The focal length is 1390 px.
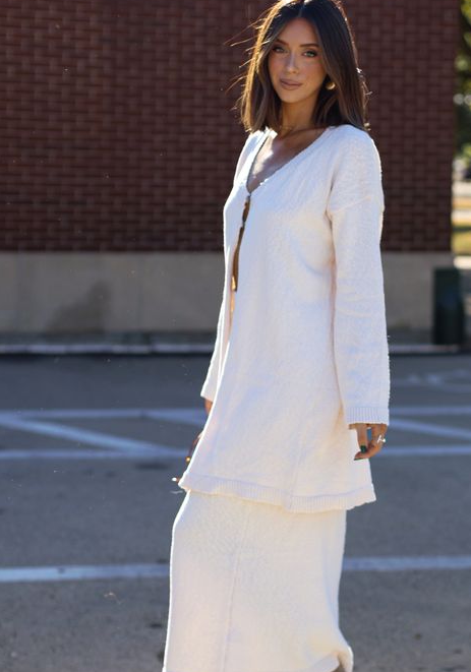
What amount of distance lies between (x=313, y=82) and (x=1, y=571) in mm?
2903

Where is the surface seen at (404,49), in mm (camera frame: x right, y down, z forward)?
(1538, -2613, 12648)

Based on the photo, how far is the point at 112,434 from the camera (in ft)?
27.3

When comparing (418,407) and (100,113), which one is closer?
(418,407)

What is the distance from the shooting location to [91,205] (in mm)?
12573

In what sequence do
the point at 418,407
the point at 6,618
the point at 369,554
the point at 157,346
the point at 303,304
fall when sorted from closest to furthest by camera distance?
the point at 303,304, the point at 6,618, the point at 369,554, the point at 418,407, the point at 157,346

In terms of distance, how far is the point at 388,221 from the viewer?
504 inches

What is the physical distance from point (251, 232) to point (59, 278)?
9.41m

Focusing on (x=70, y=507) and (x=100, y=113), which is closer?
(x=70, y=507)

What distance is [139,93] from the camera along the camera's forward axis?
489 inches

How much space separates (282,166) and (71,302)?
9.42 meters

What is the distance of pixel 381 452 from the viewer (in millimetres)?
7870

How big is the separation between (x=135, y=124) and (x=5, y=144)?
116cm

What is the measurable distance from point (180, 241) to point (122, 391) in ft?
10.2

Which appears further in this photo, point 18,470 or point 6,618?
point 18,470

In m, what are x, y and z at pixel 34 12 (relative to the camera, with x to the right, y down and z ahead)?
(-1.75, -2.81, 12.14)

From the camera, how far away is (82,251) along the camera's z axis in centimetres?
1260

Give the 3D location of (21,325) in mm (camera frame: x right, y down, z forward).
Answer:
(-1898, -90, 12431)

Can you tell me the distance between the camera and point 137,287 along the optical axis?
1259 centimetres

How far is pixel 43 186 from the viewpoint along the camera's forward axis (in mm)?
12530

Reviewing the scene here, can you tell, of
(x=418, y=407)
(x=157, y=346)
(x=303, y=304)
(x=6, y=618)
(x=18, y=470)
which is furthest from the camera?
(x=157, y=346)

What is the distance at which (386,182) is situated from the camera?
13063 millimetres

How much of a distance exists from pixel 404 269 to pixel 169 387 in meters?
3.59
